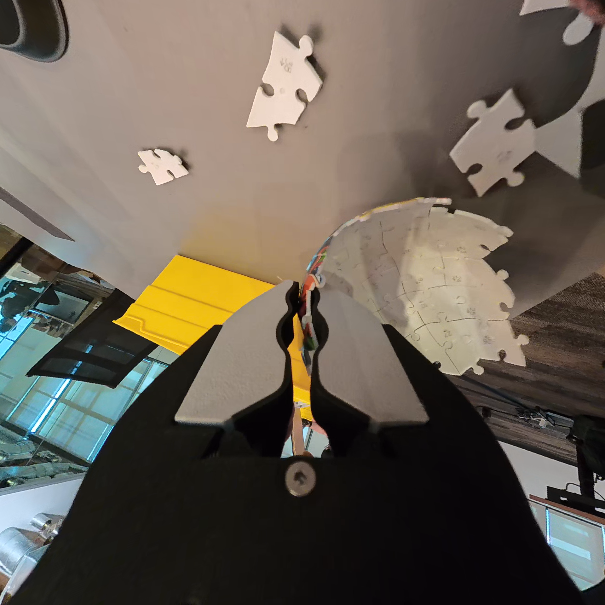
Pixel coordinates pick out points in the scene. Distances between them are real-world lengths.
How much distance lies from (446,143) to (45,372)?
4.187ft

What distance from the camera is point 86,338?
0.946m

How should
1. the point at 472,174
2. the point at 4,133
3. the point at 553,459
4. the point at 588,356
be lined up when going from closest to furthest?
the point at 472,174, the point at 4,133, the point at 588,356, the point at 553,459

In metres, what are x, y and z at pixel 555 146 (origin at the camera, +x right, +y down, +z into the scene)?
(0.081, -0.050, 0.081)

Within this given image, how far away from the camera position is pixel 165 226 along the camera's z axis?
10.30 inches

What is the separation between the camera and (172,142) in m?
0.162

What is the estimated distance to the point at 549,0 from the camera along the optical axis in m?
0.070

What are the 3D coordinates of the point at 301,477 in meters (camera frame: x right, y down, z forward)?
(0.000, 0.035, 0.051)

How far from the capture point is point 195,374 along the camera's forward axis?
0.075 meters

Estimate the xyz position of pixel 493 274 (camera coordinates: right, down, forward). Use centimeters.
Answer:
(10.8, -1.6, 14.3)

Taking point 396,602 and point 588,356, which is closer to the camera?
point 396,602

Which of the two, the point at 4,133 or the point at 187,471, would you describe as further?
the point at 4,133

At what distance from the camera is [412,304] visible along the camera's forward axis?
0.184 metres

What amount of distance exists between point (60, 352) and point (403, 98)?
4.018 feet

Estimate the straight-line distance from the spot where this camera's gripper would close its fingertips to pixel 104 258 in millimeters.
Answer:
458

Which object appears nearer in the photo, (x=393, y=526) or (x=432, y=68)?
(x=393, y=526)

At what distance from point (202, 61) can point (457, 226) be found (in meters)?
0.145

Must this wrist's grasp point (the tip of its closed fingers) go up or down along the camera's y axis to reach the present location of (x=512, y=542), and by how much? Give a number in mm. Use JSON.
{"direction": "down", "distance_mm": 52}

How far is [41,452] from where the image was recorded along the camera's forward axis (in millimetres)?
4197

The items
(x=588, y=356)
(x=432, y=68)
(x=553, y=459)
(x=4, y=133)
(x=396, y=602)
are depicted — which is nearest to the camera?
(x=396, y=602)

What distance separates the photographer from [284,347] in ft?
0.281

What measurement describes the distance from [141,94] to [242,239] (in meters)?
0.115

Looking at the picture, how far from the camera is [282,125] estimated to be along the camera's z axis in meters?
0.128

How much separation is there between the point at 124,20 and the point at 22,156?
8.62 inches

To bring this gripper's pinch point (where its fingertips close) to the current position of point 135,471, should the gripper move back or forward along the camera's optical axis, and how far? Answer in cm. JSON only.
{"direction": "back", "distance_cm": 8.9}

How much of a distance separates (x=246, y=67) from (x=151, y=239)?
248 mm

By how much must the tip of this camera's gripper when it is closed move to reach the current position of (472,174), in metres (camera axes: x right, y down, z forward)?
(0.079, -0.049, -0.025)
